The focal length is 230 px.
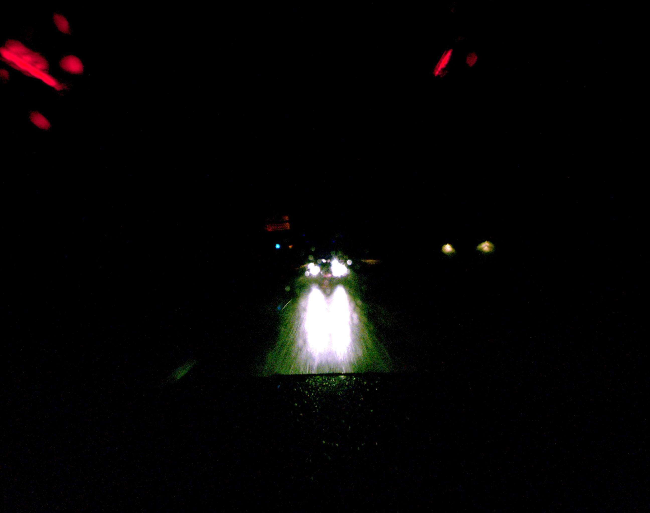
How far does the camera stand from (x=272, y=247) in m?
53.5

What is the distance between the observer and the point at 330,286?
12867 millimetres

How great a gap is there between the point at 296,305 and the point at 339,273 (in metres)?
6.86

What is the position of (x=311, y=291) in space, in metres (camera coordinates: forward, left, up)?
(11.24, 0.71, -1.60)

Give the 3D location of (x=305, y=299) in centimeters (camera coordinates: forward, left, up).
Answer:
(904, 84, -162)

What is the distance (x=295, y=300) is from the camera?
354 inches

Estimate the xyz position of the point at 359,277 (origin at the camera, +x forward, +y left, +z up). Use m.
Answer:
(17.90, -2.58, -1.44)

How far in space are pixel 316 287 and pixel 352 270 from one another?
13.8 metres

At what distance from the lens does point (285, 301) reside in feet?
29.1

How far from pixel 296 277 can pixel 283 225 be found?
4.65 metres

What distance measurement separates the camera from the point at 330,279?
16.5m

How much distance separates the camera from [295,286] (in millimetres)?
13519

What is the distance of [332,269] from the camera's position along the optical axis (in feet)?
45.1

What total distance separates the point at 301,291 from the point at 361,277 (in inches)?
298

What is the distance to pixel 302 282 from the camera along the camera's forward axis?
1568cm

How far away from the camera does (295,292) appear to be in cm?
1118
